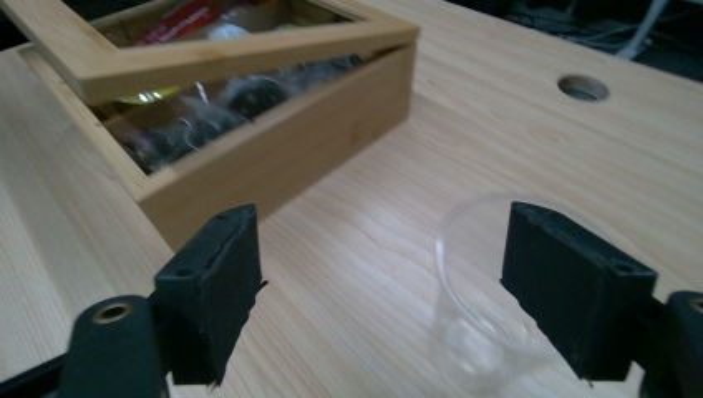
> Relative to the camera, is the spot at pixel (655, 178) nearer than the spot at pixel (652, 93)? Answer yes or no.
yes
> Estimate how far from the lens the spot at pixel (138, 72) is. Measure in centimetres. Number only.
15.4
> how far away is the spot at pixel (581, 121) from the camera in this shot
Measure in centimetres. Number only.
33.4
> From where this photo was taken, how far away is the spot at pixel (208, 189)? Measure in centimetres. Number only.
21.4
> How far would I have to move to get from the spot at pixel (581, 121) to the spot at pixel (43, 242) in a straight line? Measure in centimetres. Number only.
45.5
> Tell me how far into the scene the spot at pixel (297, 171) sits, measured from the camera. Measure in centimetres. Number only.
26.5
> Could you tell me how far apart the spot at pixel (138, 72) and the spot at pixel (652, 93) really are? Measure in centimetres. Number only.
44.8
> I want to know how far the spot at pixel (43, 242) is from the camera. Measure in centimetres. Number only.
25.7
